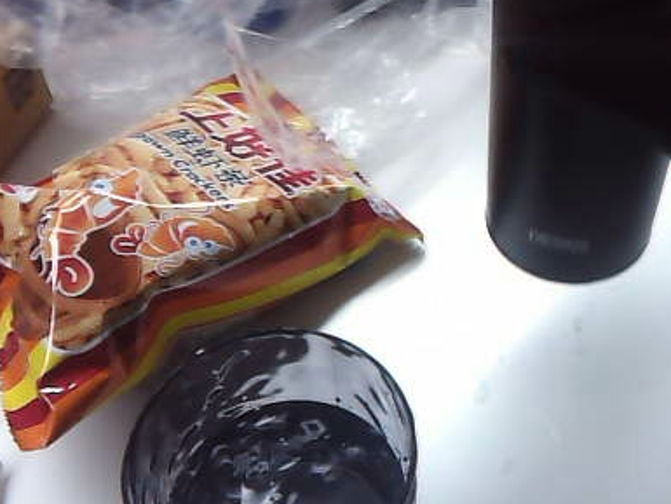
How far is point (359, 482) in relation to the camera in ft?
0.939

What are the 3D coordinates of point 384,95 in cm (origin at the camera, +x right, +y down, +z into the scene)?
(2.8, -9.0, 45.0)

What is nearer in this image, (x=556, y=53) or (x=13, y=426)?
(x=556, y=53)

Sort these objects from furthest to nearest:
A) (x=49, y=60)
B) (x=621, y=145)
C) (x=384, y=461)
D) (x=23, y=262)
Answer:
(x=49, y=60), (x=23, y=262), (x=384, y=461), (x=621, y=145)

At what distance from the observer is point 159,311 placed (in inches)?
12.01

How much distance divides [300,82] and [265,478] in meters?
0.243

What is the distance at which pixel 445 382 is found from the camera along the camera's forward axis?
33.0cm

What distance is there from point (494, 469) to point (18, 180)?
0.276 meters

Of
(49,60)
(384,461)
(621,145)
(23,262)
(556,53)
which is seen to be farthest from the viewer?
(49,60)

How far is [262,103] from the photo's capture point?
0.395 metres

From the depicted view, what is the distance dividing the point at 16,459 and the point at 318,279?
0.136 meters

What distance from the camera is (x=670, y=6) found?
18.1cm

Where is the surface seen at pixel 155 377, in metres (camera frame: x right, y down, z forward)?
(-0.074, 0.052, 0.342)

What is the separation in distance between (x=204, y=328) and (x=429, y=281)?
103 millimetres

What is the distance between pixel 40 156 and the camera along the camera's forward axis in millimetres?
431

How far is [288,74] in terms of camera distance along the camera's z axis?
17.82 inches

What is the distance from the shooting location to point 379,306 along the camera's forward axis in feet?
1.173

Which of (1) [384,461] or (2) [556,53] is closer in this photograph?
(2) [556,53]

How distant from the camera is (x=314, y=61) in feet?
1.511

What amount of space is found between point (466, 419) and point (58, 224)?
0.173 metres

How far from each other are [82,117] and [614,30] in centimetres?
33.4

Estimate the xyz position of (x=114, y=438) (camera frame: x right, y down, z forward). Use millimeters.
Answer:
(-86, 73, 324)

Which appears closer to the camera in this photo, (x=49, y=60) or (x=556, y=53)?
(x=556, y=53)
